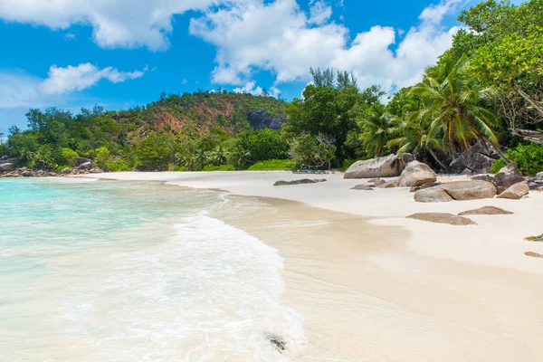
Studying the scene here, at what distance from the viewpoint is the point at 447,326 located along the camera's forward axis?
9.87 feet

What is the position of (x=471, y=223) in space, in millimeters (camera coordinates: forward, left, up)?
(7371, -4847, -1018)

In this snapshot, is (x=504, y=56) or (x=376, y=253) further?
(x=504, y=56)

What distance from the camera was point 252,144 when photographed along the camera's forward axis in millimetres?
51500

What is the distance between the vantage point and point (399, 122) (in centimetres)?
2727

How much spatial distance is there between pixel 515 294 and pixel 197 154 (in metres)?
60.6

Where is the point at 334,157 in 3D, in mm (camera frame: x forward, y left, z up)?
(37250, -7685, 2820)

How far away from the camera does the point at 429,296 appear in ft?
12.3

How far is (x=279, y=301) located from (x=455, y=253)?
357 cm

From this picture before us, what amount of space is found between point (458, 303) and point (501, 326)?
1.83ft

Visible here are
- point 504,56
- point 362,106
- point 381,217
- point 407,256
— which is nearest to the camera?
point 407,256

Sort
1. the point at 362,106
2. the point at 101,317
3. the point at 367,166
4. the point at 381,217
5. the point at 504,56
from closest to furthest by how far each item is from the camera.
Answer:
the point at 101,317 < the point at 381,217 < the point at 504,56 < the point at 367,166 < the point at 362,106

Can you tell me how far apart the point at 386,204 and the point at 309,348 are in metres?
9.47

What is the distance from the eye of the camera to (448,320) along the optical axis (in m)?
3.12

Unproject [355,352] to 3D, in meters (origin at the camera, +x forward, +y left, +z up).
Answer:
(2.60, -0.71, -1.46)

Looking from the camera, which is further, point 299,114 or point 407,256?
point 299,114

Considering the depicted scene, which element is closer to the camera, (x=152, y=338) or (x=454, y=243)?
(x=152, y=338)

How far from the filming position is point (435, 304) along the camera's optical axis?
3502 mm

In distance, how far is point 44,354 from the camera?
265cm

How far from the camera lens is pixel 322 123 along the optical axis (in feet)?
127

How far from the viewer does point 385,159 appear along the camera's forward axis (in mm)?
25109

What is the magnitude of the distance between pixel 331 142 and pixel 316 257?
35.7 m

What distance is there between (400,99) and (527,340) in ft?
104
